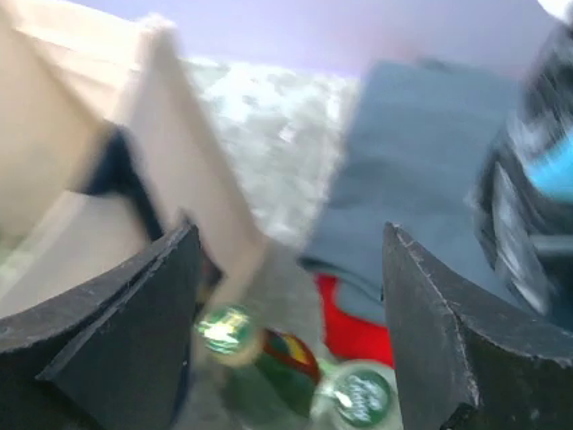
[request] If I'm looking through this camera, how far away is the spot at (396, 164)?
[reply] I'd estimate 17.3in.
[request] Identify the one closer to the camera: the spot at (24, 191) or the spot at (269, 195).
[reply] The spot at (24, 191) sits closer.
[request] depth check: the spot at (186, 139) vs the spot at (249, 304), which is farther
[reply] Farther: the spot at (249, 304)
[request] depth from camera for the spot at (396, 106)
[reply] Roughly 18.3in.
[request] Checking: how far is the spot at (264, 31) from my camera right now?
[reply] Depth: 22.3in.
[request] How long would a straight line from the spot at (396, 106) to the spot at (186, 139) be?
[reply] Somewhere around 8.7in.
[request] how far the spot at (264, 31) from the spot at (249, 304)
[reply] I get 11.6in.
